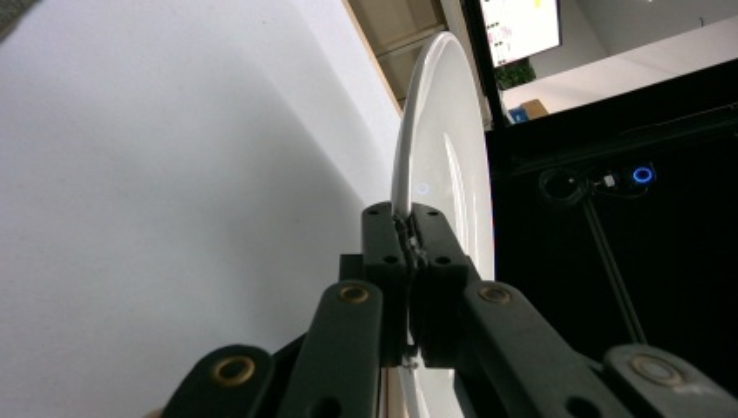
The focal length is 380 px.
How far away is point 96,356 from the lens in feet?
0.31

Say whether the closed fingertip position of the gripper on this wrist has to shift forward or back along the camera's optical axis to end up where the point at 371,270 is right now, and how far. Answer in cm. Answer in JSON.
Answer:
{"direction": "back", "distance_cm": 3.1}

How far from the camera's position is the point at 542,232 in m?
1.22

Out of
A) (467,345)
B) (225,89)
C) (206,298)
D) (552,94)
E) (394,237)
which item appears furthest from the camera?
(552,94)

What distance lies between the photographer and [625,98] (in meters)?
1.12

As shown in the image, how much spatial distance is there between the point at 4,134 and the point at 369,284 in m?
0.09

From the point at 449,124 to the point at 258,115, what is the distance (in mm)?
123

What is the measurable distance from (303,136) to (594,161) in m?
1.19

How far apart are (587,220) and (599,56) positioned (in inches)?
62.53

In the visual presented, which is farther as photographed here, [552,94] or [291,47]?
[552,94]

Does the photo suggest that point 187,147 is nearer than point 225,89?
Yes

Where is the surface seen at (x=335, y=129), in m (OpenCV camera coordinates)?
(-0.024, -0.055, 0.262)

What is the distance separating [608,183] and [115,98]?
131.5 cm

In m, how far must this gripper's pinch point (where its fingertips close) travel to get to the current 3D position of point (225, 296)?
0.07

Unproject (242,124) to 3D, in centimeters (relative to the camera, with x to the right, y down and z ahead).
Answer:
(-5.6, -3.8, 16.8)

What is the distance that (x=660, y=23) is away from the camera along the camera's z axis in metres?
2.13

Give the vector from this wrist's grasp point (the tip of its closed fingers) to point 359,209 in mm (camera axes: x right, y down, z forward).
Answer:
(-17, -7, 159)

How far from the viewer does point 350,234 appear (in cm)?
25.1

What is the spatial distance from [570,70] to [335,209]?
7.764ft

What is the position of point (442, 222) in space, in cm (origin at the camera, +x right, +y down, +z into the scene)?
(2.2, 0.4, 11.3)

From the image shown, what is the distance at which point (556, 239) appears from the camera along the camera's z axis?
120.6 cm

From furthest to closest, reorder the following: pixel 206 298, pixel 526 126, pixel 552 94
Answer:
pixel 552 94
pixel 526 126
pixel 206 298

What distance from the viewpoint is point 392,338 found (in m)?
0.09

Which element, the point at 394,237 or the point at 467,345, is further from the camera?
the point at 394,237

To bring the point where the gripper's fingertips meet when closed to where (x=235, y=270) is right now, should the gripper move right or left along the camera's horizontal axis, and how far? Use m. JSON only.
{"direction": "left", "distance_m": 0.061}

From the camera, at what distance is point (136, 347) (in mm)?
103

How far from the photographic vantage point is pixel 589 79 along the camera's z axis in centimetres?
205.9
